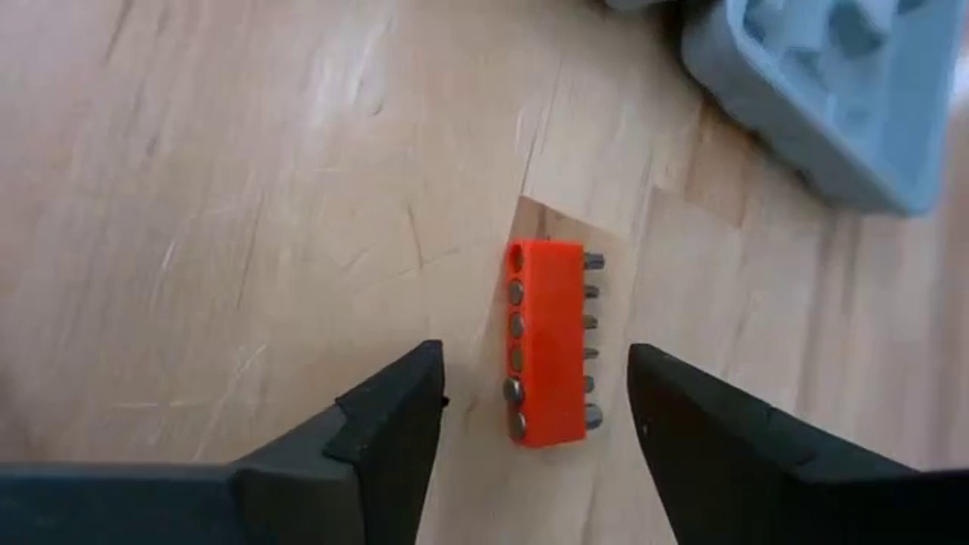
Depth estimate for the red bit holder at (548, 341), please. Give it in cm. Around 11.3 cm.
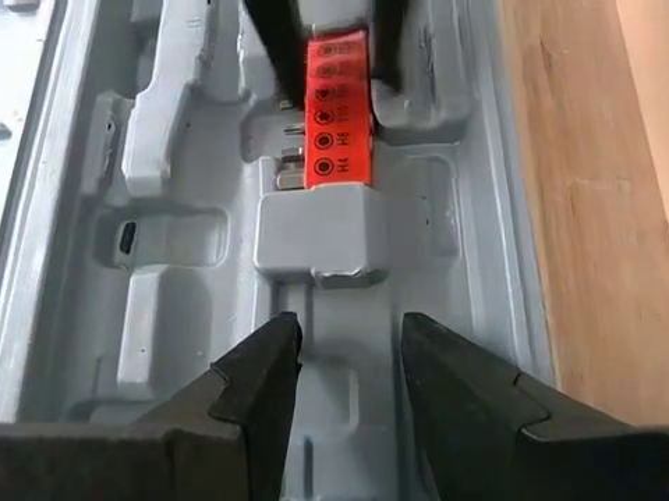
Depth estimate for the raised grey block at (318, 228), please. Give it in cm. Around 10.5 cm.
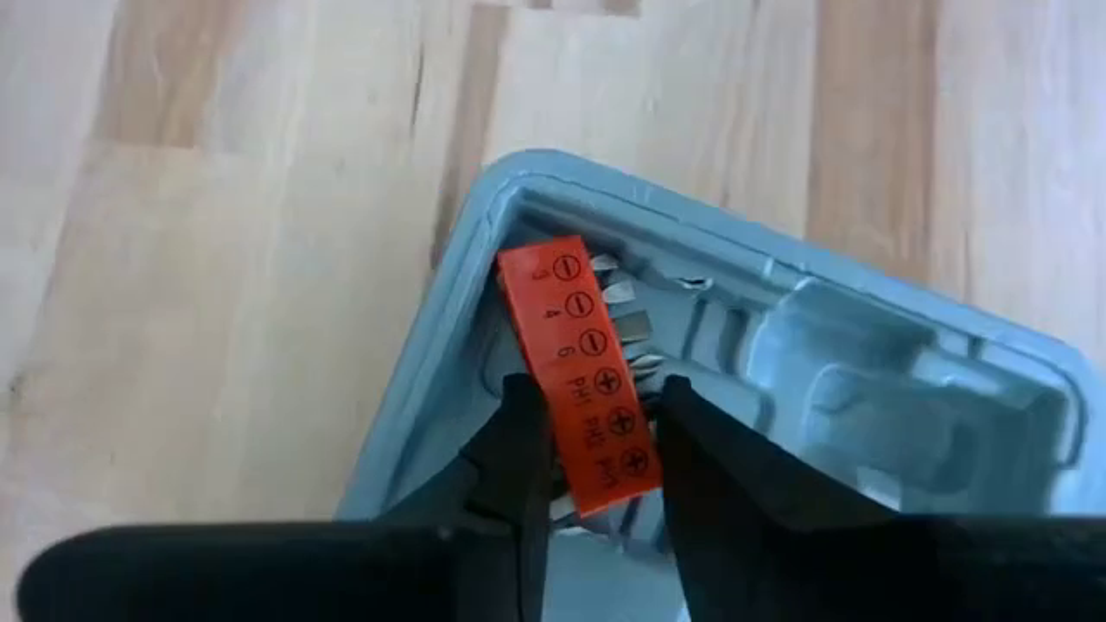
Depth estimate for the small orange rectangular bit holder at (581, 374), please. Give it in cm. Around 9.9 cm.
